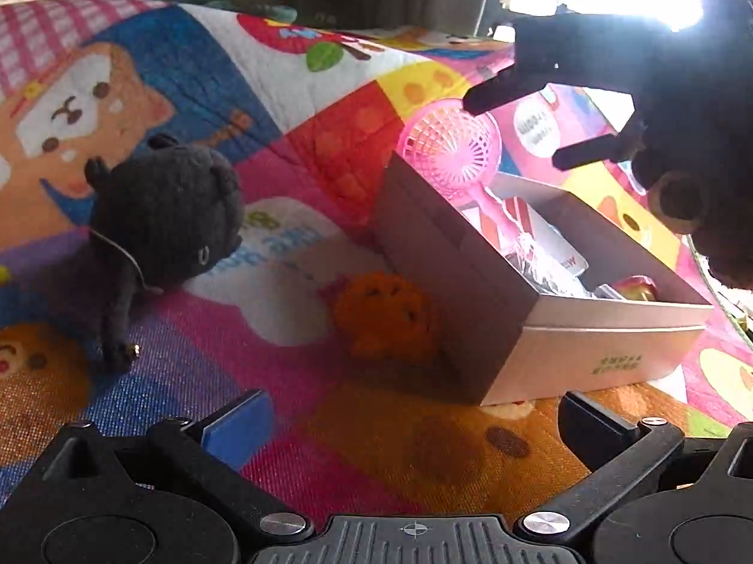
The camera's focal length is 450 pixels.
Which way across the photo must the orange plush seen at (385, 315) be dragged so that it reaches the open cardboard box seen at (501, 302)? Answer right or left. Right
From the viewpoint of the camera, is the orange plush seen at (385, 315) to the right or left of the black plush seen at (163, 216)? Right
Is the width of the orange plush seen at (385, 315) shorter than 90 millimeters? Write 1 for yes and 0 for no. 1
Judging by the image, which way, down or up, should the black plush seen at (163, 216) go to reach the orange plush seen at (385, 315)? Down
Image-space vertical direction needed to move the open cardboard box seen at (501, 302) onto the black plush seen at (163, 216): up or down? Up
